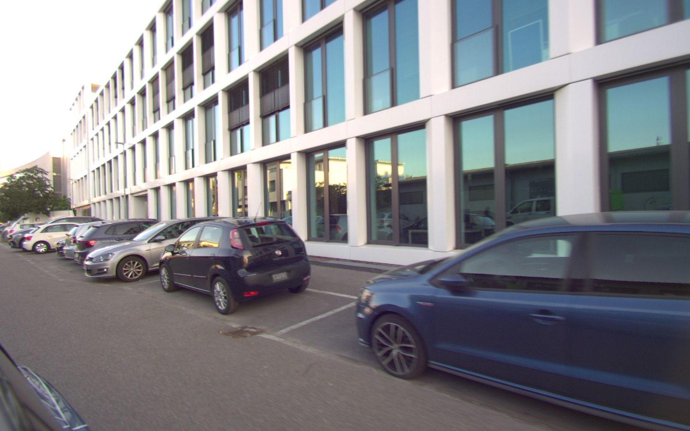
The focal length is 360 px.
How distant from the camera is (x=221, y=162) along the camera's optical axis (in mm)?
15599

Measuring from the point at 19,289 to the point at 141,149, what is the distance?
19759 millimetres

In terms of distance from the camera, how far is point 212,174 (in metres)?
16.9

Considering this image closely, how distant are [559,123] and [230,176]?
42.2 feet

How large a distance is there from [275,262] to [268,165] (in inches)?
330

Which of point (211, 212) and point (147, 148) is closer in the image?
point (211, 212)

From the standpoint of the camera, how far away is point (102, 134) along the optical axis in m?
35.3

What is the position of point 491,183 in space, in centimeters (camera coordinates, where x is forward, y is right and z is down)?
(742, 298, -62)

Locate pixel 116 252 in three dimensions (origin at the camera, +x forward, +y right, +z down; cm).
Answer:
(875, -557, 87)

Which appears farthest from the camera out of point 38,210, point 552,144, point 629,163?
point 38,210

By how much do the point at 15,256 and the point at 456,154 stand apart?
67.6 ft

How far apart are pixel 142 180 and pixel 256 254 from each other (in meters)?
24.0

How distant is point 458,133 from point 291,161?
573cm

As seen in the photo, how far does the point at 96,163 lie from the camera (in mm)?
37313

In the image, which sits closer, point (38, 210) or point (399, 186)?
point (399, 186)

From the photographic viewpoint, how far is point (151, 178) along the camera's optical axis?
77.5 feet

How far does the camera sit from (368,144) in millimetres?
10018

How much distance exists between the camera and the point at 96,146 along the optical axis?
37302mm

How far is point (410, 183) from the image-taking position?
29.0 meters

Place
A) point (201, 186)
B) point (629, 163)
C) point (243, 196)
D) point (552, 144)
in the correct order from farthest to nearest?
point (201, 186)
point (243, 196)
point (552, 144)
point (629, 163)

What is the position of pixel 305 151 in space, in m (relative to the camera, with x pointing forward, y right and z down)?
(11.86, -1.28, -2.04)

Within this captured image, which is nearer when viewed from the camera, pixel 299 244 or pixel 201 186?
pixel 299 244

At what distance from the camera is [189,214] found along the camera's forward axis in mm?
19895
